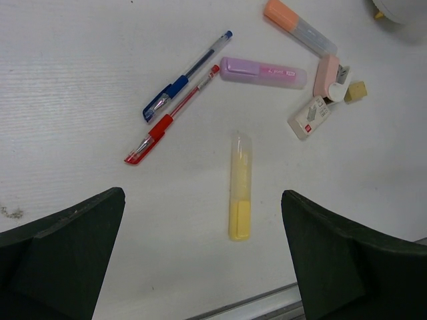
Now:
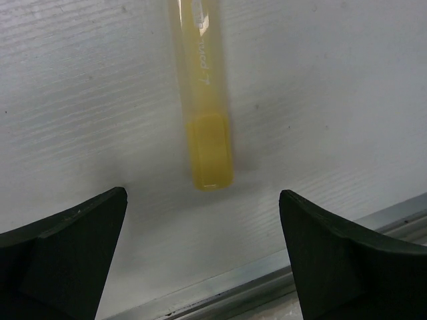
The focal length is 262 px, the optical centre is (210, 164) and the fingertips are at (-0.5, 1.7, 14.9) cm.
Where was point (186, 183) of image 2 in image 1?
[225, 236]
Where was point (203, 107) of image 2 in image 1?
[242, 197]
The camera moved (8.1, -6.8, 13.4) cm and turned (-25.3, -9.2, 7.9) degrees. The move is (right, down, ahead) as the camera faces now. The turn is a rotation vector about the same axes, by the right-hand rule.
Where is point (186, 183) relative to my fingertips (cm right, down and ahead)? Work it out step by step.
In image 1: (225, 236)
Lens distortion: small
Corrected for the turn = (225, 236) rotated by (25.3, 9.2, -7.9) degrees = (270, 113)
Shift in x = 270 − 186 = 84 px
Pixels from centre = 270 − 210 = 60 px
Depth = (focal length × move right − pixels from centre × move ahead) / shift = (262 × 8.1 − 60 × 13.4) / 84 = (2122.2 − 804) / 84 = 1318.2 / 84 = 15.7 cm
Right of the camera = (x − centre x) × depth / focal length = (186 − 210) × 15.7 / 262 = -1.4 cm
Down from the camera = (y − centre y) × depth / focal length = (183 − 164) × 15.7 / 262 = 1.1 cm
Offset = (right, down, depth) − fingertips = (-1.4, 1.1, 15.7) − (-0.5, 1.7, 14.9) = (-0.9, -0.6, 0.8) cm
Between the fingers? maybe
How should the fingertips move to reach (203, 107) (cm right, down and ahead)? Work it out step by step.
In image 1: (242, 197)
Lens distortion: small
Corrected for the turn = (242, 197) rotated by (25.3, 9.2, -7.9) degrees = (285, 69)
Shift in x = 285 − 203 = 82 px
Pixels from centre = 285 − 210 = 75 px
Depth = (focal length × move right − pixels from centre × move ahead) / shift = (262 × 8.1 − 75 × 13.4) / 82 = (2122.2 − 1005) / 82 = 1117.2 / 82 = 13.6 cm
Right of the camera = (x − centre x) × depth / focal length = (203 − 210) × 13.6 / 262 = -0.4 cm
Down from the camera = (y − centre y) × depth / focal length = (107 − 164) × 13.6 / 262 = -3.0 cm
Offset = (right, down, depth) − fingertips = (-0.4, -3.0, 13.6) − (-0.5, 1.7, 14.9) = (0.1, -4.7, -1.3) cm
Between the fingers? no
